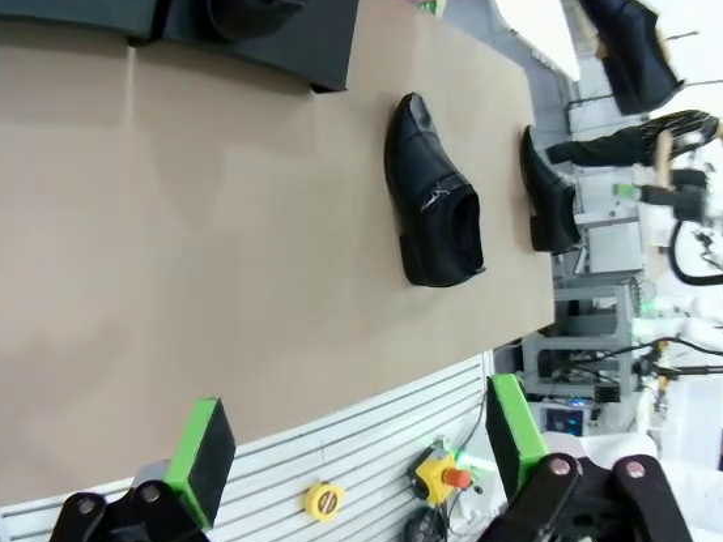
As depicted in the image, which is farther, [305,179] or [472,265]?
[472,265]

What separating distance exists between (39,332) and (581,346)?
107.12 inches

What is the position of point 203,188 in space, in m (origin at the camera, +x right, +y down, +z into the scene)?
(-0.151, -0.079, 0.433)

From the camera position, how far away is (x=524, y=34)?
1.118 meters

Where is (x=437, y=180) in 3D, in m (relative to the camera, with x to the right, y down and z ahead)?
(0.096, -0.114, 0.591)

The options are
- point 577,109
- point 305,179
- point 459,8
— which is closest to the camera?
point 305,179

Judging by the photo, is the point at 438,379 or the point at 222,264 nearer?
the point at 222,264

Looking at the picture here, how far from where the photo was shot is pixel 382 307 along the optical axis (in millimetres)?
608

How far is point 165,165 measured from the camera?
0.404m

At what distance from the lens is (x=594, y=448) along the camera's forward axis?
2.582 feet

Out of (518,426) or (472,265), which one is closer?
(518,426)

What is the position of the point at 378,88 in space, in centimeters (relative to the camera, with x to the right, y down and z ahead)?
(2.4, -25.3, 62.4)

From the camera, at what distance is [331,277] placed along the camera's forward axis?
546 mm

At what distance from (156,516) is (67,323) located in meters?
0.311

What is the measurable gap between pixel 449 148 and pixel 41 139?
1.943 feet

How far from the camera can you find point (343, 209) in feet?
1.853

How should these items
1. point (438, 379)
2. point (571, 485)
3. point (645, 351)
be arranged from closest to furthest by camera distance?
point (571, 485) < point (438, 379) < point (645, 351)

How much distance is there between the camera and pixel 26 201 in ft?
1.020

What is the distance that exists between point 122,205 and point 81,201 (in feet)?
0.123

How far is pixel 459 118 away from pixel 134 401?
25.98 inches

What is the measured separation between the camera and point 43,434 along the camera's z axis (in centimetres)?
30.8

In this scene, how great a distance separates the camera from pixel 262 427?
0.466 metres

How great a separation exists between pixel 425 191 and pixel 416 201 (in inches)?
0.71
